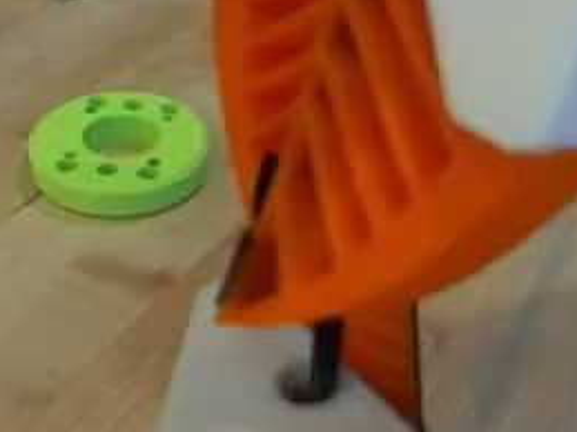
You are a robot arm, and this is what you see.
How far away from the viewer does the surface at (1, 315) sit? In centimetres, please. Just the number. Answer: 36.7
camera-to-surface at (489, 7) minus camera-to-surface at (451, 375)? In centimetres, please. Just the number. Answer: -25.7
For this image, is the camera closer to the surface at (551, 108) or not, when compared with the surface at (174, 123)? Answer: Yes
